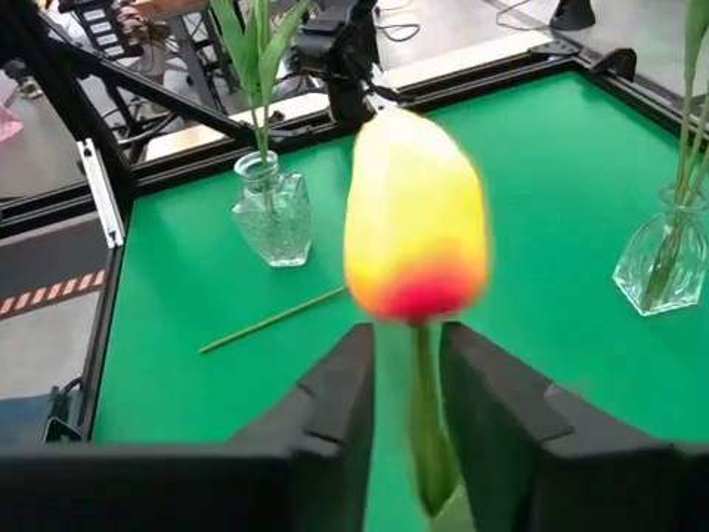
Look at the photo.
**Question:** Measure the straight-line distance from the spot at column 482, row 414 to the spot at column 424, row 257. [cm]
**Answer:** Straight line: 3.1 cm.

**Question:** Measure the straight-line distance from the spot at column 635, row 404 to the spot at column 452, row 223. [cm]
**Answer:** Straight line: 35.4 cm.

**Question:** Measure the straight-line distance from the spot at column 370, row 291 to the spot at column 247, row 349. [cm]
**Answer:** Straight line: 42.2 cm.

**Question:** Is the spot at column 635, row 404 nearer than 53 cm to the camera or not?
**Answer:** Yes.

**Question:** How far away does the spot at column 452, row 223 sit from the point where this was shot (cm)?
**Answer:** 9.6 cm or so.

